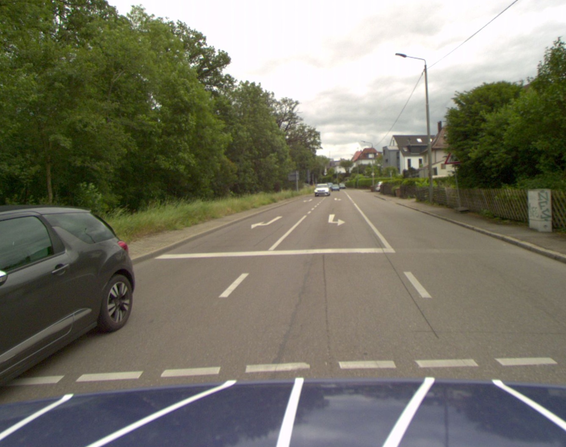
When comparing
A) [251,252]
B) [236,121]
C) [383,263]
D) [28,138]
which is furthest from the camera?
[236,121]

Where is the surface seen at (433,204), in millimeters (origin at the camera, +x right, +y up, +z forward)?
(8896, 1114, 22180)

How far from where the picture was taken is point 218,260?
9216 millimetres

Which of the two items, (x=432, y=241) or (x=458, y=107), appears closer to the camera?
(x=432, y=241)

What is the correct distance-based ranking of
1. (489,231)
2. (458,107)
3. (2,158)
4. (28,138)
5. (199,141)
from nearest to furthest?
(489,231), (2,158), (458,107), (28,138), (199,141)

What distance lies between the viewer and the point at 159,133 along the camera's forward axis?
23708 mm

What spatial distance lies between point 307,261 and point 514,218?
25.7ft

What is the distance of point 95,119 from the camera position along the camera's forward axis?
1569 cm

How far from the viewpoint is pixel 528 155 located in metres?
12.4

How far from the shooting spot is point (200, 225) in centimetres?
1614

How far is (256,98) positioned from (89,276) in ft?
139

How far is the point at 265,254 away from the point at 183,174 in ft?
64.0

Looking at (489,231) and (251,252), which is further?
(489,231)

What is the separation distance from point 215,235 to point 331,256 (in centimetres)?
613

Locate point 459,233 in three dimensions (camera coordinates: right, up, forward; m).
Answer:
(5.58, -0.29, 11.91)

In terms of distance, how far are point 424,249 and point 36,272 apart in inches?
316

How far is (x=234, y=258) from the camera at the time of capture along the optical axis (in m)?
9.21

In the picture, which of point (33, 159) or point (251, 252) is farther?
point (33, 159)

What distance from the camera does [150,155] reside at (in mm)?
24097

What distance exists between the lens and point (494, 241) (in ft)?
33.1

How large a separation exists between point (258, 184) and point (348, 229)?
110 ft

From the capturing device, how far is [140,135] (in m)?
23.9

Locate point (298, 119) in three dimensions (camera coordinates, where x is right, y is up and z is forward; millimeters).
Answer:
(3325, 21004, 75564)
